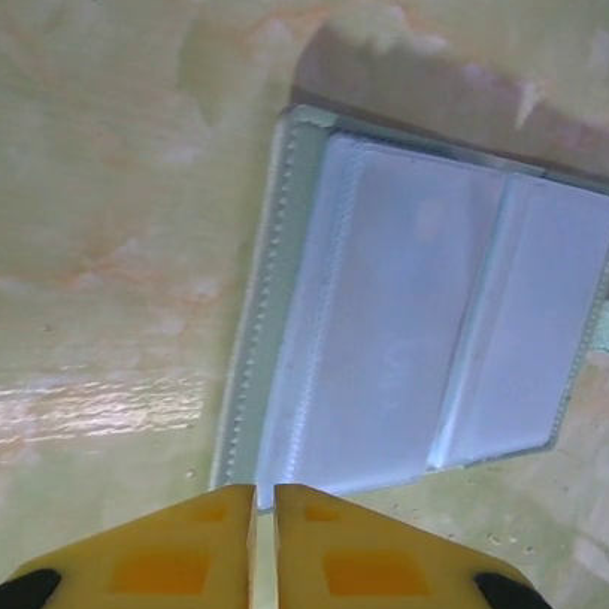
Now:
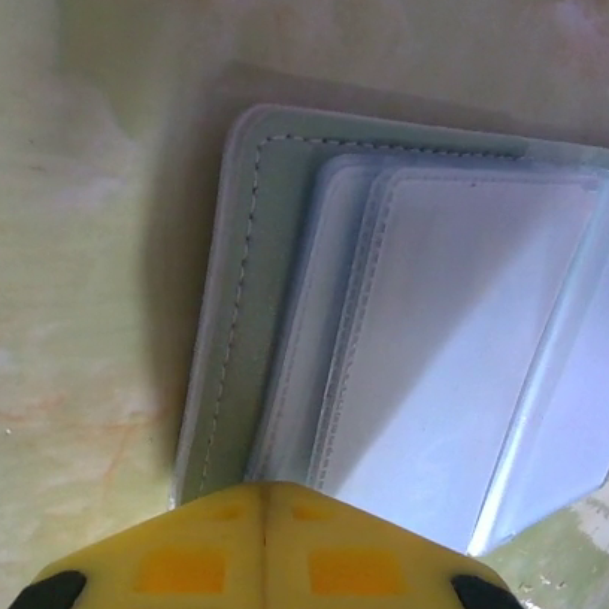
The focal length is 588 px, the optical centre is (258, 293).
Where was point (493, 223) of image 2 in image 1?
[424, 198]
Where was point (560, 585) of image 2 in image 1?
[528, 550]
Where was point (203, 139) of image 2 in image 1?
[246, 131]
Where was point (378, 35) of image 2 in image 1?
[346, 79]
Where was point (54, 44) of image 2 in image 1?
[176, 75]
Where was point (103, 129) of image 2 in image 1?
[195, 120]
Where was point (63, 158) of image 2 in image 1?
[175, 134]
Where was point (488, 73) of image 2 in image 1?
[419, 106]
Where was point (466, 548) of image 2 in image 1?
[428, 459]
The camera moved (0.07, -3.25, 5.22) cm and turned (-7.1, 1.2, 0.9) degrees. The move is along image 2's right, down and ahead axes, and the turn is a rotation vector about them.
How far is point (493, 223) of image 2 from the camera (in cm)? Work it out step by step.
In image 1: (424, 198)
Lens distortion: small
With the camera's turn undone = (424, 198) rotated by (7.1, -1.2, -0.9) degrees = (413, 119)
Parallax in y = 119 - 223 = -104 px
Pixels from centre = 119 - 293 = -174 px
Depth = (focal length * move down - pixels from centre * move ahead) / parallax = (588 * (-3.25) - (-174) * 5.22) / (-104) = (-1911 - (-908.28)) / (-104) = -1002.72 / (-104) = 9.6 cm
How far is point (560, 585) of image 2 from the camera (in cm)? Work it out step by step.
In image 1: (528, 550)
Lens distortion: small
With the camera's turn undone = (528, 550) rotated by (7.1, -1.2, -0.9) degrees = (505, 462)
Parallax in y = 462 - 585 = -123 px
Pixels from centre = 462 - 293 = 169 px
Depth = (focal length * move down - pixels from centre * move ahead) / parallax = (588 * (-3.25) - 169 * 5.22) / (-123) = (-1911 - 882.18) / (-123) = -2793.18 / (-123) = 22.7 cm
